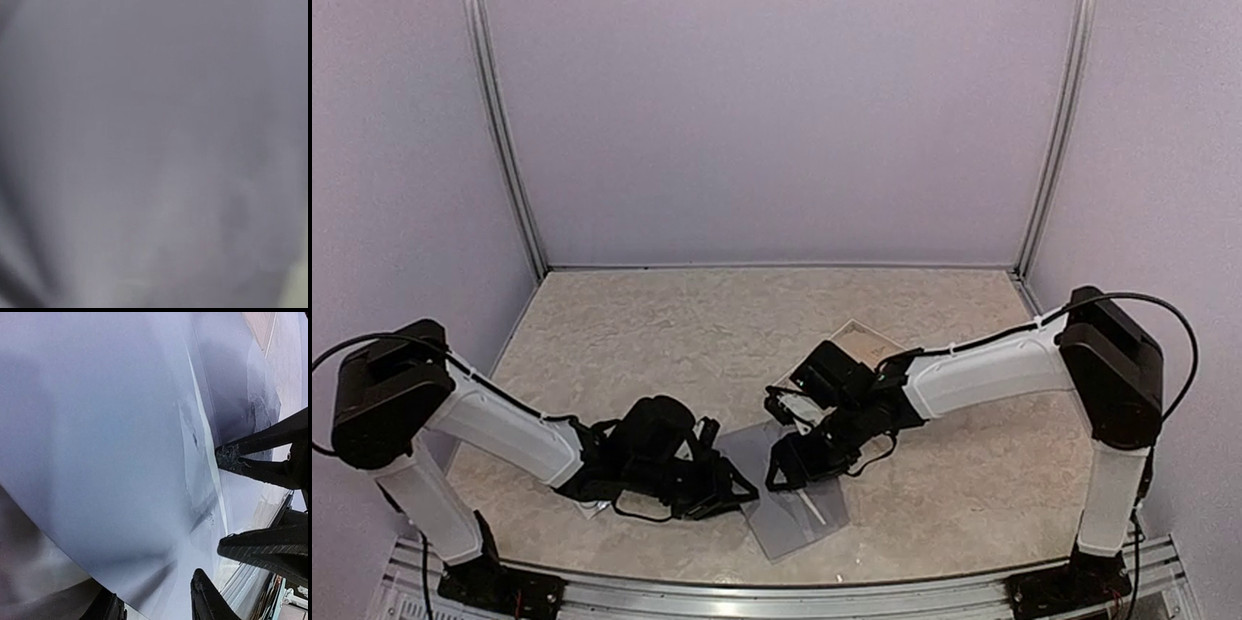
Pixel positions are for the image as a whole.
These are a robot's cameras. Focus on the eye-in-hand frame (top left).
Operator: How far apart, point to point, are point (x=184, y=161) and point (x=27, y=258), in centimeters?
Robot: approx. 6 cm
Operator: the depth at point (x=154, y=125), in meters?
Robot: approx. 0.11 m
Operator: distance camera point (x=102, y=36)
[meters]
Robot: approx. 0.11 m
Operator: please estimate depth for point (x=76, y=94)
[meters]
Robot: approx. 0.12 m
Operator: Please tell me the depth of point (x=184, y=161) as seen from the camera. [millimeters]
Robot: approx. 106 mm
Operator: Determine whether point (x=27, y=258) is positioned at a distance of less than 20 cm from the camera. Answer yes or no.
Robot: yes
